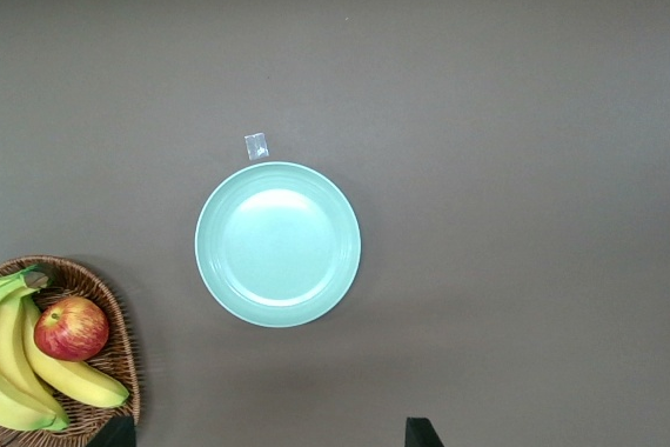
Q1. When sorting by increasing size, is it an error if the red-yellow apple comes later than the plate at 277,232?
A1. yes

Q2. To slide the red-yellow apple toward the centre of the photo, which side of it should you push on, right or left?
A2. left

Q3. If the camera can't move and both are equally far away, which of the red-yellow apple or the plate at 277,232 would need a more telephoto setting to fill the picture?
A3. the red-yellow apple

